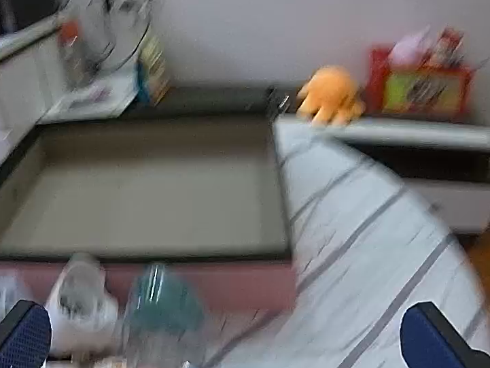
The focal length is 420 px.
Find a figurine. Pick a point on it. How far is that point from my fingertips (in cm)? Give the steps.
Where the fingertips would meet: at (226, 303), depth: about 12.9 cm
Figurine: at (330, 96), depth: about 118.1 cm
Forward = object depth - fingertip depth = 118.1 - 12.9 = 105.2 cm
Right of the fingertips: about 31.4 cm
Down from the fingertips: about -30.2 cm
Distance = sqrt(forward^2 + right^2 + down^2) = sqrt(105.2^2 + 31.4^2 + (-30.2)^2) = 113.9 cm
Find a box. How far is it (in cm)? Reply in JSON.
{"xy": [187, 192], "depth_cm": 41.8}
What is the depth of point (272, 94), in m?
1.360
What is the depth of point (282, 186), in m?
0.322
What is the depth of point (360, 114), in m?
1.228
